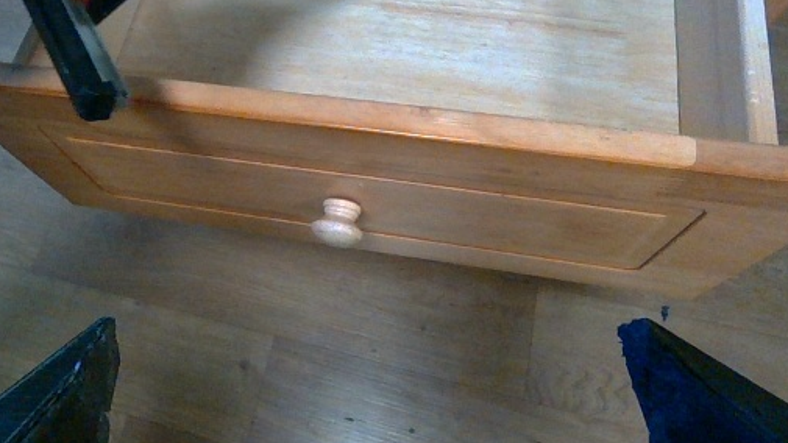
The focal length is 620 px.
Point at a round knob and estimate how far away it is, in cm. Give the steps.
Pixel: (334, 230)
Endpoints: (337, 198), (337, 247)
Size in pixels = 247 - 198 = 49 px
True size ≈ 2.3 cm
Depth = focal length * true size / size in pixels = 620 * 2.3 / 49 = 29.1 cm
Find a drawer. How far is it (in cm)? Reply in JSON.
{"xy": [490, 38], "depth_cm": 36.8}
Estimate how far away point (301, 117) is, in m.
0.240
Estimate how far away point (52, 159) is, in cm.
33.4
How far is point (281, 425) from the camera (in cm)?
57.6
